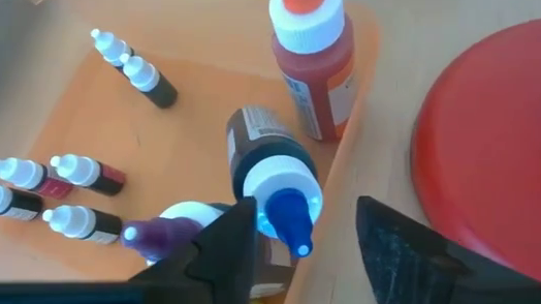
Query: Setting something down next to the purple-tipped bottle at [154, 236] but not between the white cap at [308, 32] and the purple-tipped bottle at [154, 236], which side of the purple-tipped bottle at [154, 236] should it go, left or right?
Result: left
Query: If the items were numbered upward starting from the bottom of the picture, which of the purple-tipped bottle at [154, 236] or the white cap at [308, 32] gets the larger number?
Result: the white cap
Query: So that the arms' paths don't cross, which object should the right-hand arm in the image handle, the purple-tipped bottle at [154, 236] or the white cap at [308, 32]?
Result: the white cap
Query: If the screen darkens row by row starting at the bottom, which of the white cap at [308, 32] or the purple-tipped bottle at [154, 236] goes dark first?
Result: the purple-tipped bottle
